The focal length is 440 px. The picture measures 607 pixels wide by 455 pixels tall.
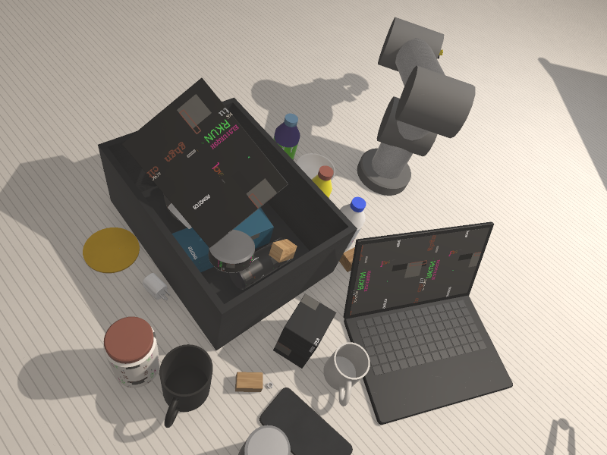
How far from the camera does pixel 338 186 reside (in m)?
1.096

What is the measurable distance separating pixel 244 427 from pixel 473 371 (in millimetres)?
463

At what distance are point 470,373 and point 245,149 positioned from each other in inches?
24.39

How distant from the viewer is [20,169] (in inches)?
36.59

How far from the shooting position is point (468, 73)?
60.14 inches

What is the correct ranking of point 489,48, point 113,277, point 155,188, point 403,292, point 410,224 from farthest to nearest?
point 489,48, point 410,224, point 155,188, point 403,292, point 113,277

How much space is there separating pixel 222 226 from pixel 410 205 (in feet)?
1.828

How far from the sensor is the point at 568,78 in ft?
5.445

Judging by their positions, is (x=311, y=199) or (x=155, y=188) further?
(x=155, y=188)

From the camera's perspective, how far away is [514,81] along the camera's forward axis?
5.124 feet

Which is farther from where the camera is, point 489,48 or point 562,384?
point 489,48

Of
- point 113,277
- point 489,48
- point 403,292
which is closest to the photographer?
point 113,277

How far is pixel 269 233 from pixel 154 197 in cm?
27.0

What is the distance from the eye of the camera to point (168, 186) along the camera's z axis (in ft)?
2.388

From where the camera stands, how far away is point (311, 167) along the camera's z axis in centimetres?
110.9

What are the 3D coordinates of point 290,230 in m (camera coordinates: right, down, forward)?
(-0.028, 0.006, 0.988)

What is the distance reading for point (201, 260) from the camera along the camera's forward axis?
2.762 feet

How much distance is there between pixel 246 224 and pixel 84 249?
317 mm

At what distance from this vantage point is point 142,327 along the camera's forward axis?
2.161ft

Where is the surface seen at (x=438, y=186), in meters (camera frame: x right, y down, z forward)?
(0.362, -0.111, 1.176)

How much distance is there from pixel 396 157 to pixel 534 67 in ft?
3.256

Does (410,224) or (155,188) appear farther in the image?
(410,224)

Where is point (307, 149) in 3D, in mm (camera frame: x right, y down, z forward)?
(11, -206, 1148)
